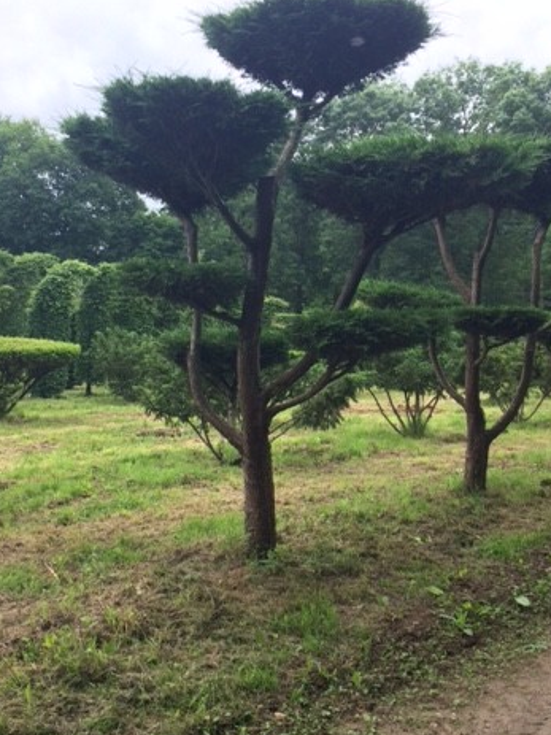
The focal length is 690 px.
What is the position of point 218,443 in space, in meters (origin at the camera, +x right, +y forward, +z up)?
(-0.75, 9.11, -0.99)

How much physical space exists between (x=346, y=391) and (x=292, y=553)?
4496mm

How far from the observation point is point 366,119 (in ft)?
82.2

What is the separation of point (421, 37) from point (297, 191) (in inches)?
50.2

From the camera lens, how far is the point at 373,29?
4210 mm

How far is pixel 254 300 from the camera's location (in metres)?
4.68

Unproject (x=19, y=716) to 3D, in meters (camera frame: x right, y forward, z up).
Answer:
(-1.03, 2.88, -1.41)

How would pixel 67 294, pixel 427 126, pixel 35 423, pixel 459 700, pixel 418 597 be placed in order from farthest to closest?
pixel 427 126 → pixel 67 294 → pixel 35 423 → pixel 418 597 → pixel 459 700

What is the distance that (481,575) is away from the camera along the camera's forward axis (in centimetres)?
454

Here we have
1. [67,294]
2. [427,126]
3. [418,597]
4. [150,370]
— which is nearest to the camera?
[418,597]

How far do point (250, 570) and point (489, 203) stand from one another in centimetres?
351

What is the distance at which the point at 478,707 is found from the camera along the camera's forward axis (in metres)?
3.04

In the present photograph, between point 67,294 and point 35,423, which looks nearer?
point 35,423

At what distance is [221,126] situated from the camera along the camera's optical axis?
4.15 m

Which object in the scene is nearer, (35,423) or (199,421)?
(199,421)

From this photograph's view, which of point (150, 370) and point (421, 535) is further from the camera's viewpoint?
point (150, 370)

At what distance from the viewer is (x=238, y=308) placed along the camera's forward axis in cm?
494

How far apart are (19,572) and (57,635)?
117 centimetres

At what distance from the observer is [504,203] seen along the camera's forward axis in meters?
6.00

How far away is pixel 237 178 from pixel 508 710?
3.42 m

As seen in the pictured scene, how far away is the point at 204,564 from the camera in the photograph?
4564 millimetres

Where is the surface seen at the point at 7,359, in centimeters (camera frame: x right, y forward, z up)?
(-508, 1304, 16)

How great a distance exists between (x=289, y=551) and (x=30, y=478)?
368 cm
